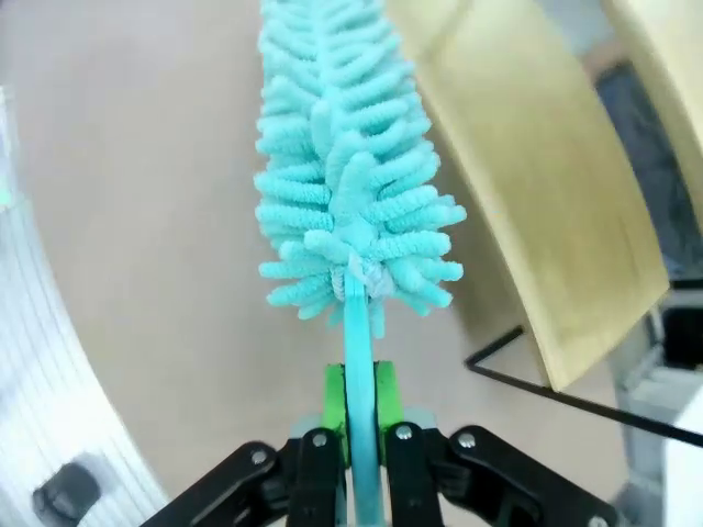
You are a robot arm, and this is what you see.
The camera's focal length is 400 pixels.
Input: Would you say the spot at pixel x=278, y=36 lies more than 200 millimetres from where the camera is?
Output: no
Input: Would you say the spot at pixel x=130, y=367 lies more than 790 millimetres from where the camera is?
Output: no
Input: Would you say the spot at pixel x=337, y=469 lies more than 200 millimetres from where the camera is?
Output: no
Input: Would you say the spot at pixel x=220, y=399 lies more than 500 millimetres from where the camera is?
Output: no
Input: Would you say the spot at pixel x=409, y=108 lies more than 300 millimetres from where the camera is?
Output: no
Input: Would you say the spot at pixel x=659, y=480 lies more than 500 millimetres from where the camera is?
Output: yes
